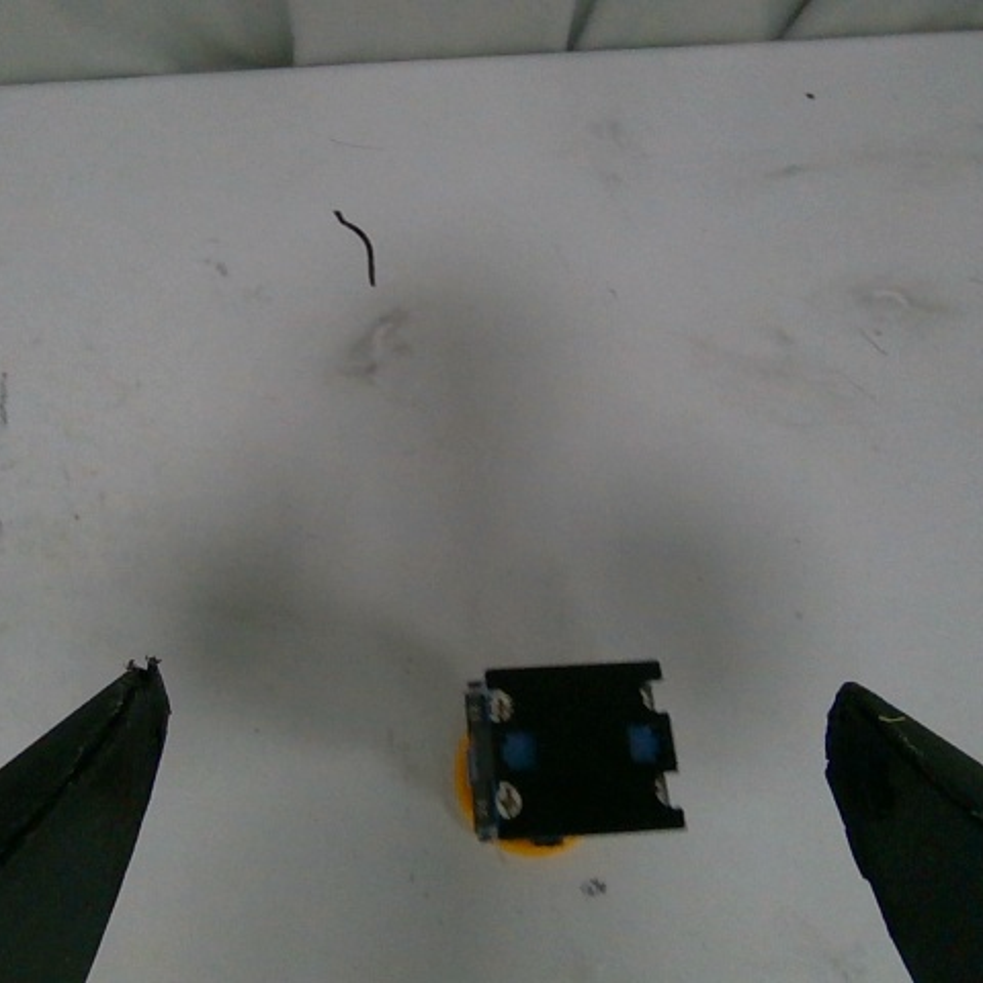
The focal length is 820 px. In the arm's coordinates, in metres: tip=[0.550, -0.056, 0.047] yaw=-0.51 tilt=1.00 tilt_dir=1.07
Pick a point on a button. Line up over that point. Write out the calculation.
Button: at (574, 752)
Going straight down, the gripper lands at: (458, 754)
Offset right in the picture: about 0.020 m
Offset up in the picture: about -0.001 m
Picture right, in the arm's axes = (cos(yaw), sin(yaw)) = (cos(-0.51), sin(-0.51)) = (0.873, -0.488)
Picture up, in the arm's axes = (-sin(yaw), cos(yaw)) = (0.488, 0.873)
Move = offset right * picture right + offset up * picture up = 0.020 * (0.873, -0.488) + (-0.001) * (0.488, 0.873) = (0.017, -0.011) m
Target = tip + move = (0.550, -0.056) + (0.017, -0.011) = (0.567, -0.067) m
Length of the move = sqrt(0.017^2 + (-0.011)^2) = 0.02025 m
Lined up before the move (within 0.02 m)? 0.02025 >= 0.02, so no
